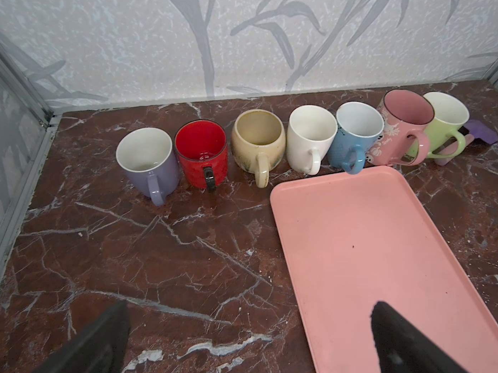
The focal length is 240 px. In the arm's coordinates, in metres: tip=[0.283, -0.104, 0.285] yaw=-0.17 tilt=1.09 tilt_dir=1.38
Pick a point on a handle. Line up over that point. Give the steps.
Handle: at (352, 170)
Spot straight below the gripper: (240, 350)
Offset right in the image ≈ 0.182 m
Offset up in the image ≈ 0.234 m
Image right, in the arm's axes = (cos(yaw), sin(yaw)) = (cos(-0.17), sin(-0.17)) = (0.986, -0.169)
Image up, in the arm's axes = (-sin(yaw), cos(yaw)) = (0.169, 0.986)
Move = offset right · image right + offset up · image up = 0.182 · (0.986, -0.169) + 0.234 · (0.169, 0.986) = (0.219, 0.200) m
Goal = tip + move = (0.283, -0.104) + (0.219, 0.200) = (0.502, 0.096) m
Length of the move = √(0.219² + 0.200²) = 0.297 m
Already lined up (within 0.02 m)? 0.297 ≥ 0.02, so no
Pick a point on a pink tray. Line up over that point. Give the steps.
Pink tray: at (366, 250)
Spot straight below the gripper: (240, 350)
Offset right in the image ≈ 0.206 m
Offset up in the image ≈ 0.129 m
Image right, in the arm's axes = (cos(yaw), sin(yaw)) = (cos(-0.17), sin(-0.17)) = (0.986, -0.169)
Image up, in the arm's axes = (-sin(yaw), cos(yaw)) = (0.169, 0.986)
Move = offset right · image right + offset up · image up = 0.206 · (0.986, -0.169) + 0.129 · (0.169, 0.986) = (0.225, 0.092) m
Goal = tip + move = (0.283, -0.104) + (0.225, 0.092) = (0.508, -0.012) m
Length of the move = √(0.225² + 0.092²) = 0.243 m
Already lined up (within 0.02 m)? 0.243 ≥ 0.02, so no
